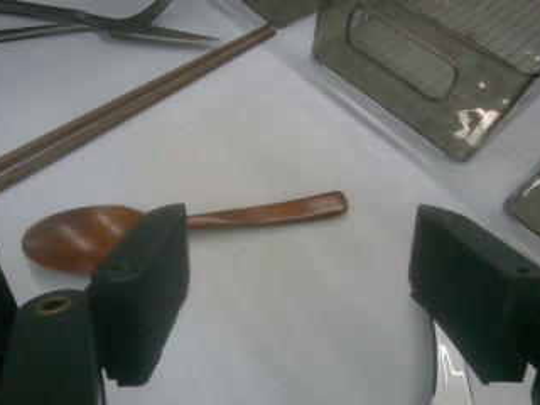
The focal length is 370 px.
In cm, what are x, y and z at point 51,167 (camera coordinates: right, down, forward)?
(-14.5, -2.3, 24.0)

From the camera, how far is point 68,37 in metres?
0.31

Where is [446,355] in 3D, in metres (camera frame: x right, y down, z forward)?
(0.087, 0.075, 0.180)

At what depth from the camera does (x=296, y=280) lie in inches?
8.15

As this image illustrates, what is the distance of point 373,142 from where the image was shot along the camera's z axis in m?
0.26

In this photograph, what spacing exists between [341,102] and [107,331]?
9.89 inches

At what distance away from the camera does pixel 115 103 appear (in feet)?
0.87

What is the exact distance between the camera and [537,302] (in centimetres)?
6.7

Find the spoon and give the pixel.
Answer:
(193, 221)

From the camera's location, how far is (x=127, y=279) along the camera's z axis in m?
0.07

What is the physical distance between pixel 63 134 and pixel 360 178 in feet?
0.67

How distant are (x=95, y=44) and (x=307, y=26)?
0.18 m

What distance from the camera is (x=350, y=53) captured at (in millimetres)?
269

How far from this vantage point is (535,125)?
275 millimetres

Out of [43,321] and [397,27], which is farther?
[397,27]

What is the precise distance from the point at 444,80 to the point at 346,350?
0.552 feet

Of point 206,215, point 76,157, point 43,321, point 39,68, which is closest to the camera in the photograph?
point 43,321

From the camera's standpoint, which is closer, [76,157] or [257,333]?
[257,333]
